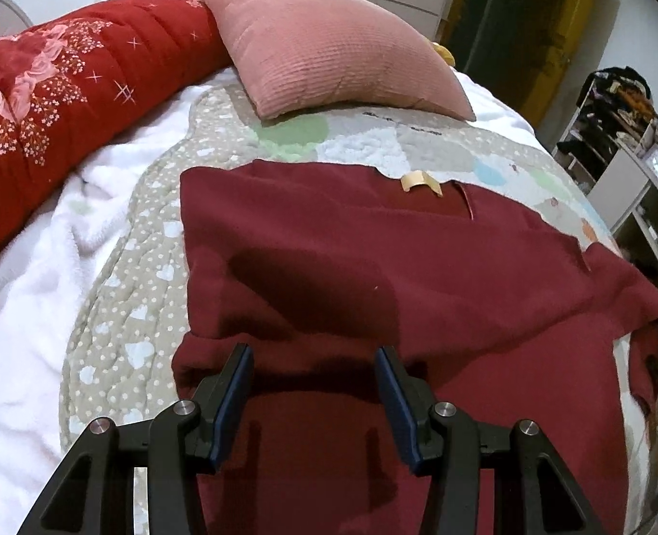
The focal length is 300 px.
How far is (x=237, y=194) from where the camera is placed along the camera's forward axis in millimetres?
169

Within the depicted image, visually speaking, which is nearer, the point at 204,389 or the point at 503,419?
the point at 204,389

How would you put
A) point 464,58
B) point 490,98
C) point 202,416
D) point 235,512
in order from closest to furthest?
point 202,416, point 235,512, point 490,98, point 464,58

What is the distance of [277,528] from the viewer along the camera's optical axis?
0.094 metres

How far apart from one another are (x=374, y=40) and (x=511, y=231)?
28.0 centimetres

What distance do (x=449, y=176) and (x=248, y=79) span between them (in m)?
0.252

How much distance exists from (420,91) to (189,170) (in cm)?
36.7

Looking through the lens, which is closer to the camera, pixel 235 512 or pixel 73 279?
pixel 235 512

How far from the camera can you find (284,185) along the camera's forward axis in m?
0.189

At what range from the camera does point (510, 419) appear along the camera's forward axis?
0.140 m

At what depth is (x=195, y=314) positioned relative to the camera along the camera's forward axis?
14.4 centimetres

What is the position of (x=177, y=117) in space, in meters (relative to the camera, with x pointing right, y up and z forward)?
(-0.191, 0.197, 0.311)

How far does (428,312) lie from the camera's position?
160 millimetres

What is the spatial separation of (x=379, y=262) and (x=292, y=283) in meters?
0.064

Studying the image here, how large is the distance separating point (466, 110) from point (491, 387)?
47.4 centimetres

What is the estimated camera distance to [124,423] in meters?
0.112

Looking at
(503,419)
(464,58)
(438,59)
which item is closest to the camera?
(503,419)

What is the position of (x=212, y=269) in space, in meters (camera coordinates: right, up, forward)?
(-0.064, -0.001, 0.155)

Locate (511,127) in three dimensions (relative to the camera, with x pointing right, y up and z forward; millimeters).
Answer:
(432, 333, 542)

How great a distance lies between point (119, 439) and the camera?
5.9 centimetres

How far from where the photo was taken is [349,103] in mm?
355

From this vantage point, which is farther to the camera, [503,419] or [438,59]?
[438,59]

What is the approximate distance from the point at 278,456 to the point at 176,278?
125mm
